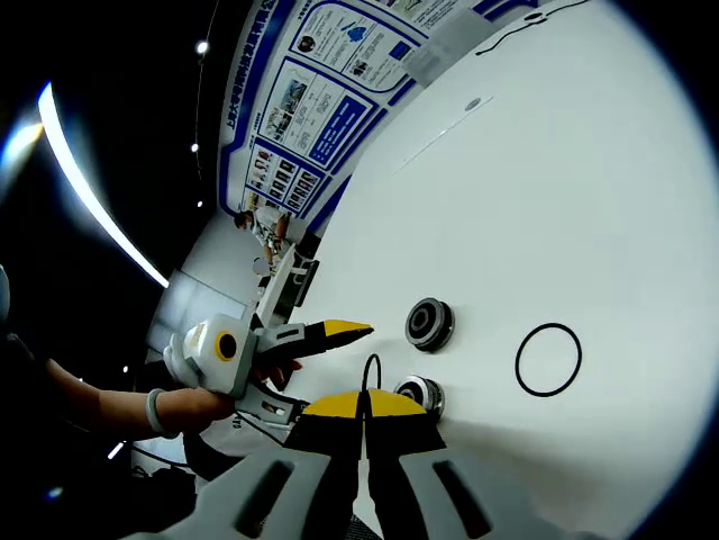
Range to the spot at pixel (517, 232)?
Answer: 159 mm
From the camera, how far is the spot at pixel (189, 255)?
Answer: 3849 mm
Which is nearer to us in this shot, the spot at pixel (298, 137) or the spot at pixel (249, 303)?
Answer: The spot at pixel (298, 137)
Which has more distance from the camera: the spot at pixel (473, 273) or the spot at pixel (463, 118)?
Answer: The spot at pixel (463, 118)
